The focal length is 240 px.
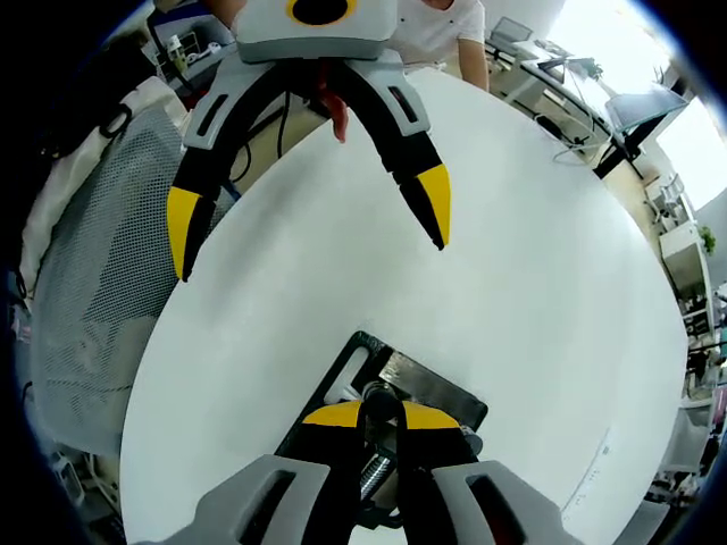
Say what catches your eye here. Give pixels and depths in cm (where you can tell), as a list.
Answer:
- mesh chair [90,284]
- dark rubber stopper [381,400]: 12.0 cm
- vise [449,395]: 14.7 cm

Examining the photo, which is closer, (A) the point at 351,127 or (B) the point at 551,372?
(B) the point at 551,372

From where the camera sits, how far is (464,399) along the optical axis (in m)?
0.147

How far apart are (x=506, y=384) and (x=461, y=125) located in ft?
1.124

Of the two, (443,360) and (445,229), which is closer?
(445,229)

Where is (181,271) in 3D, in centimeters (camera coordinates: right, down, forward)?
(-10.4, -0.9, 9.9)

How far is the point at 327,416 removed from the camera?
8.5 centimetres

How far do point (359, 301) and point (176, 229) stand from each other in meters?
0.149

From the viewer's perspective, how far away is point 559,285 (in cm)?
22.3

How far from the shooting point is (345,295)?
20.3 centimetres

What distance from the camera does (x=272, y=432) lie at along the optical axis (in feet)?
0.548

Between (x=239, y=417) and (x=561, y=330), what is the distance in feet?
1.117

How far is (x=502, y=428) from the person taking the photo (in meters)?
0.180

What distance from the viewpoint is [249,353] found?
0.183 meters

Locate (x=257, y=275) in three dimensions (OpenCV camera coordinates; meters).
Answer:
(-0.107, -0.012, 0.201)

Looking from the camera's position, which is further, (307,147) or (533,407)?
(307,147)

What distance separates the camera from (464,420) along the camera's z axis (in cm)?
14.0

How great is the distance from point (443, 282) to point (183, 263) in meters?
0.200
